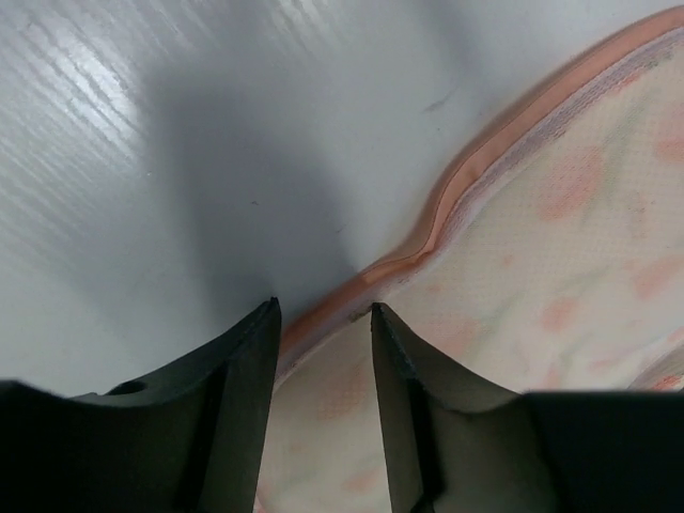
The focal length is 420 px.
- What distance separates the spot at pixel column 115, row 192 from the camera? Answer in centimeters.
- About 11.7 cm.
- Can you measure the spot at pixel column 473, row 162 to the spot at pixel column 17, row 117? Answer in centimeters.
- My estimate is 12.9 cm.
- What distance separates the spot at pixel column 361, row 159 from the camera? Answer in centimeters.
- Around 13.0 cm.
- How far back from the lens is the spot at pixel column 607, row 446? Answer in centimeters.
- It's about 3.1 cm away.
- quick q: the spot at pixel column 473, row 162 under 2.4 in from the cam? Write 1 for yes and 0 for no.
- 0
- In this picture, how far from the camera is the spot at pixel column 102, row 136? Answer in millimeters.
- I'd estimate 109 mm.
